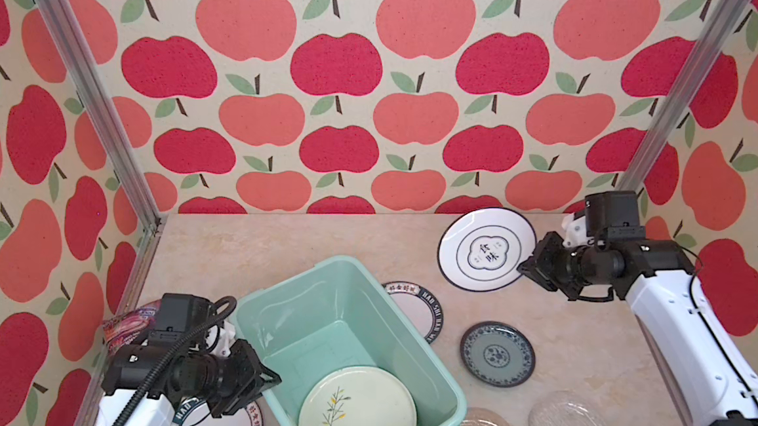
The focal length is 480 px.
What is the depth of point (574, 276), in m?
0.696
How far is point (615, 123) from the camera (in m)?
1.065
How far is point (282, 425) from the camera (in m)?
0.686
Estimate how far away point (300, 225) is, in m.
1.229
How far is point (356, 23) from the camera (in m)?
0.914
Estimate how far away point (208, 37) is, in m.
0.923
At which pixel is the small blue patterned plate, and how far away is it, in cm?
(500, 354), 98.4 cm
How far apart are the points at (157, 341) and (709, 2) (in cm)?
108.7
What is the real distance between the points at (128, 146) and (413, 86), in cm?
65.6
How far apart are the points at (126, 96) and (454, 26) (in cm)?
68.4
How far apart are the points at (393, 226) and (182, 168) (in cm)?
53.1
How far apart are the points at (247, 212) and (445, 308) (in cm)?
57.2
